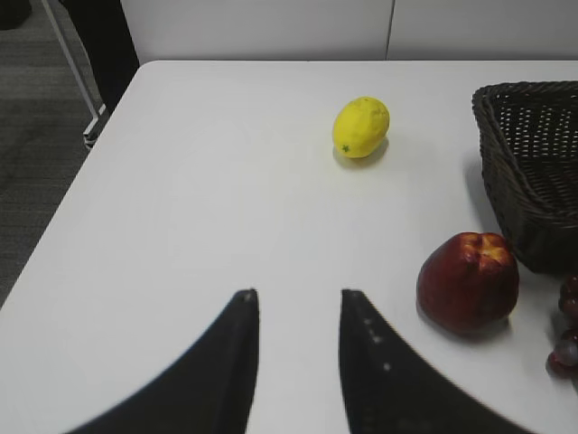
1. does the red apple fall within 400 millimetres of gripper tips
yes
